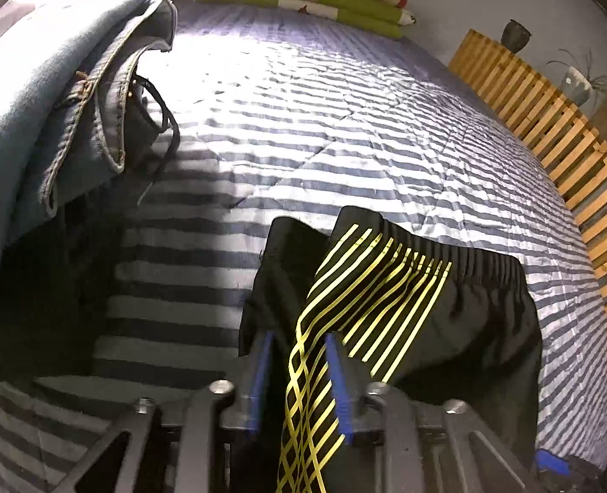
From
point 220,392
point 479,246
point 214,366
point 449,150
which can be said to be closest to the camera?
point 220,392

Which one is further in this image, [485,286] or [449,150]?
[449,150]

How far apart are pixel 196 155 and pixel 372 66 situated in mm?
478

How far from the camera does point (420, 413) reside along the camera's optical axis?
0.064 metres

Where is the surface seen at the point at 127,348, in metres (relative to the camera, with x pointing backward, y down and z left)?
(-0.114, 0.055, 0.098)

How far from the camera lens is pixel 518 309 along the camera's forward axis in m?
0.201

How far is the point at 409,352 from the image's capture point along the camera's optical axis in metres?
0.148

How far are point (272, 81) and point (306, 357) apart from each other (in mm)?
328

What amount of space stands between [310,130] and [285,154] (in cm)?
5.2

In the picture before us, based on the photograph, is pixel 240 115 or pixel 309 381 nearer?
pixel 309 381

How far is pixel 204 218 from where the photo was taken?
6.66 inches

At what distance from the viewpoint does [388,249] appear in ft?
0.570

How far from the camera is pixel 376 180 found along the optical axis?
0.769 feet

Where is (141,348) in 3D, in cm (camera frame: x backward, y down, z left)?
(-11.7, 5.5, 9.0)

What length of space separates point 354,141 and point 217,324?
8.72 inches

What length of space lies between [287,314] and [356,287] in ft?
0.148

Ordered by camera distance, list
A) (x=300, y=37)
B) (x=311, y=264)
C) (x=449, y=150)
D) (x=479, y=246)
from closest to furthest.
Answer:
1. (x=311, y=264)
2. (x=479, y=246)
3. (x=449, y=150)
4. (x=300, y=37)

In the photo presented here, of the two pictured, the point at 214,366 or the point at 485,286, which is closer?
the point at 214,366

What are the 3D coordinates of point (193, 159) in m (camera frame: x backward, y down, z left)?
(-0.194, -0.072, 0.089)

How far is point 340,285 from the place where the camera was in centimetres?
15.5

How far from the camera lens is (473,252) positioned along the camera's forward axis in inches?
8.22

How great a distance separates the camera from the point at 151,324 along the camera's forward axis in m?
0.126
